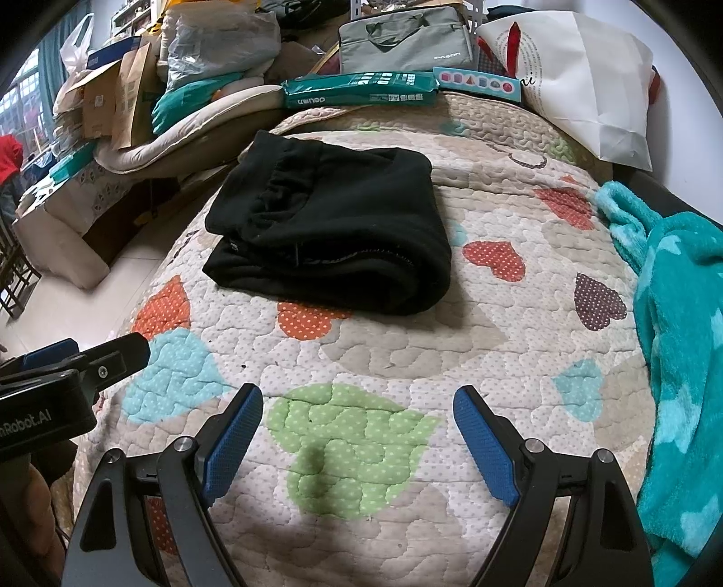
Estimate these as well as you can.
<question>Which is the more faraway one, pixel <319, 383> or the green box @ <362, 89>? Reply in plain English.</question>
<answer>Ranking pixel <319, 383> and the green box @ <362, 89> by depth, the farther comes out as the green box @ <362, 89>.</answer>
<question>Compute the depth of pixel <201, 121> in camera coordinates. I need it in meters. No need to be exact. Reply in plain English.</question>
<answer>Relative to the camera, pixel <201, 121> sits at a depth of 0.42 m.</answer>
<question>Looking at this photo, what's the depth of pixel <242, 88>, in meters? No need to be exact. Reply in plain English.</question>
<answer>The camera sees pixel <242, 88> at a depth of 0.52 m.</answer>
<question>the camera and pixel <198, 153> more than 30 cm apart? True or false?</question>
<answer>True.</answer>
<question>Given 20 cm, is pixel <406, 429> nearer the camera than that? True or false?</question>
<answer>True.</answer>
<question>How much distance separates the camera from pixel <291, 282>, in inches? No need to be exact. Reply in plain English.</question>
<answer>Pixel <291, 282> appears at a camera distance of 8 in.</answer>
